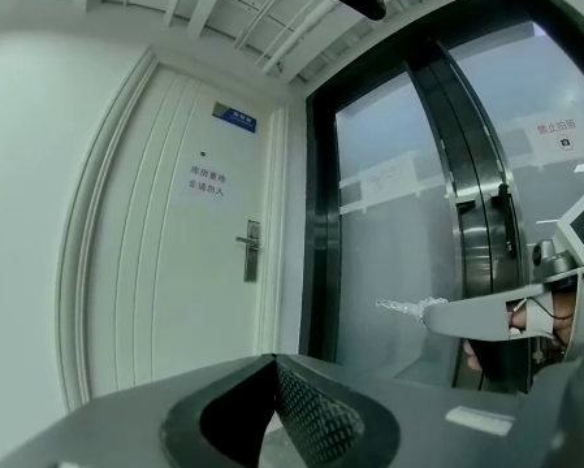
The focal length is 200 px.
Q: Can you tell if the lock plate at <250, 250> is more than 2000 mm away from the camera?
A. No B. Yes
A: A. No
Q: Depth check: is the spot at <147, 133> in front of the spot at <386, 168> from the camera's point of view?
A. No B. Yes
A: B. Yes
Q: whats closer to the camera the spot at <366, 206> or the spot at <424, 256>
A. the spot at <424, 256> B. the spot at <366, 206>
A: A. the spot at <424, 256>
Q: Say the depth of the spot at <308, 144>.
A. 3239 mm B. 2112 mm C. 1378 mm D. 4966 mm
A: C. 1378 mm
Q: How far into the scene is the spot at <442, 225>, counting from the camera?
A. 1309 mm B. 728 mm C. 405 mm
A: B. 728 mm
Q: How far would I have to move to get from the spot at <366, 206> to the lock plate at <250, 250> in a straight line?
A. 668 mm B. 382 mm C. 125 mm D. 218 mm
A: A. 668 mm
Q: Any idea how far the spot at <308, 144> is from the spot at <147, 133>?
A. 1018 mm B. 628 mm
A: A. 1018 mm
